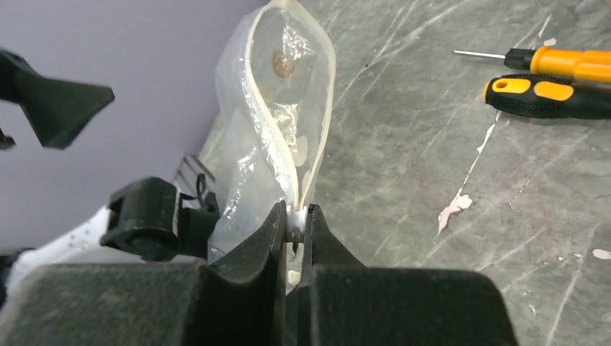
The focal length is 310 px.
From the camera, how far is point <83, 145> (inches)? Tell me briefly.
The distance from the camera to point <83, 145> is 22.3 in.
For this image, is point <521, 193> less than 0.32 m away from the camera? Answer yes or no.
yes
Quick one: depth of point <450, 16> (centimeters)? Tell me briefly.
The camera is separated from point <450, 16> by 28.2 cm.
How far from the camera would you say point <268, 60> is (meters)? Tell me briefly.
Relative to the camera, point <268, 60> sits at a depth of 0.197 m.
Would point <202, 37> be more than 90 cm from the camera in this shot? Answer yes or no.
no
